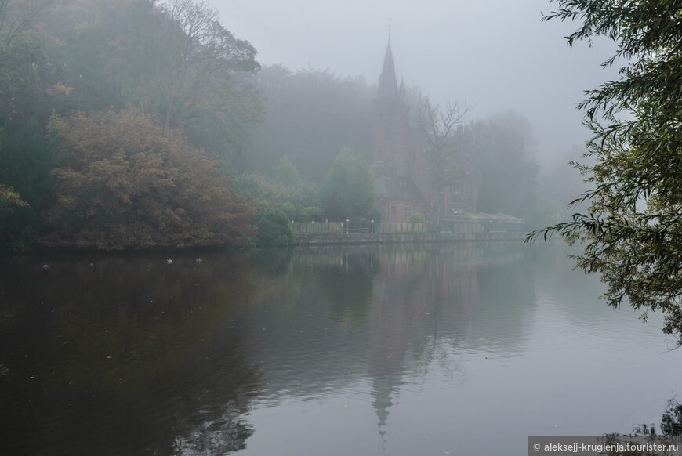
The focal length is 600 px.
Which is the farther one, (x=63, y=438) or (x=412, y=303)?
(x=412, y=303)

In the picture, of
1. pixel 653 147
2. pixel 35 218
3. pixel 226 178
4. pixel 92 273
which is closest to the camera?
pixel 653 147

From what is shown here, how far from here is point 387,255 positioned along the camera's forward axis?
44.4 m

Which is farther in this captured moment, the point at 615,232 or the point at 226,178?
the point at 226,178

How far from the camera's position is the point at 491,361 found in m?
12.1

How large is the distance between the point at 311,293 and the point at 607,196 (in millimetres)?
13605

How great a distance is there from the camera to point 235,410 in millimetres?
8773

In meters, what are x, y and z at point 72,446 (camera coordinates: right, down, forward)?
(-3.22, 2.63, 7.25)

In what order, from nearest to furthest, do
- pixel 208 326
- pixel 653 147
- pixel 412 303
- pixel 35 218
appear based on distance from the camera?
pixel 653 147 → pixel 208 326 → pixel 412 303 → pixel 35 218

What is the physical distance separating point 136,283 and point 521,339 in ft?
48.5

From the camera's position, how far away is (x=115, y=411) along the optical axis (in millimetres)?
8562

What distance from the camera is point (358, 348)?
512 inches

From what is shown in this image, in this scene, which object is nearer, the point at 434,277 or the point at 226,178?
the point at 434,277

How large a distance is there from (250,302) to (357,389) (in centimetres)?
951

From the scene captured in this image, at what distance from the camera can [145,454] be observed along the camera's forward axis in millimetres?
7137

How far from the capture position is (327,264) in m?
34.9

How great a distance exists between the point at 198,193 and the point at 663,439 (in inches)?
1419

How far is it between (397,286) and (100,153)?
2327cm

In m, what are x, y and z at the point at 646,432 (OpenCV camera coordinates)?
(4.10, 2.75, 8.10)

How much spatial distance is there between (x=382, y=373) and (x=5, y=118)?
35.7 meters

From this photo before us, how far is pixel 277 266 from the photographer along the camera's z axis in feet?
105

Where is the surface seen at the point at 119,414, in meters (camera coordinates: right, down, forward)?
(-3.09, 2.61, 8.44)

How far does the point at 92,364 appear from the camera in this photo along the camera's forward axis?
36.4 ft
